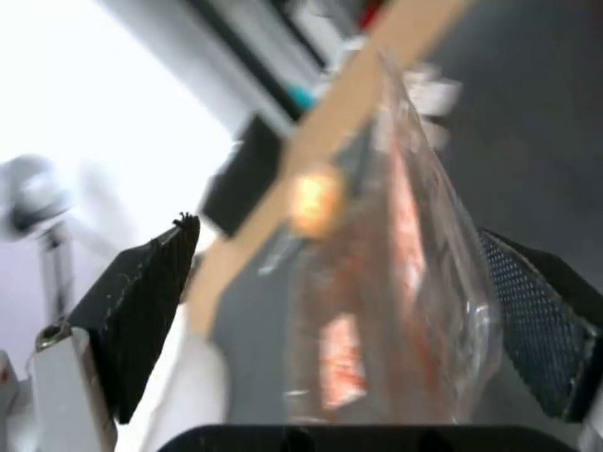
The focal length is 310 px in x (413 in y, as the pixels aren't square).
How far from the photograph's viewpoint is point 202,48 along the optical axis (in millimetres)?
822

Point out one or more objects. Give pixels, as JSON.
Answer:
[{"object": "clear tray", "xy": [390, 295]}]

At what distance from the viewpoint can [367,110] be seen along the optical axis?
1.560ft

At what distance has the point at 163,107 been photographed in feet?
2.381

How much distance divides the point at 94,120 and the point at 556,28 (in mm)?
881

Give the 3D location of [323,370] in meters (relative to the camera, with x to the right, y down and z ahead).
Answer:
(0.020, 0.102, 0.285)

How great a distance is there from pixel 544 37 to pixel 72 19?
2.657 feet

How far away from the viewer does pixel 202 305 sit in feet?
2.289

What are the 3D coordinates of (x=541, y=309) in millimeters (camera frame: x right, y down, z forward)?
(61, 16, 77)

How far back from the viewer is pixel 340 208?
14.50 inches

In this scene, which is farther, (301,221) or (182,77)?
(182,77)

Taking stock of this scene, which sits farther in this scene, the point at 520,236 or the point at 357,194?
the point at 357,194

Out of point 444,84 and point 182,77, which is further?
point 182,77

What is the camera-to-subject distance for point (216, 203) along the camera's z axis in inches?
27.34

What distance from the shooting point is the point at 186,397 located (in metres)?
0.347

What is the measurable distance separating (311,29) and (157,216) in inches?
44.06

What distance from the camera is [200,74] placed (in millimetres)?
775

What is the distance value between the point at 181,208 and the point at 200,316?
298mm
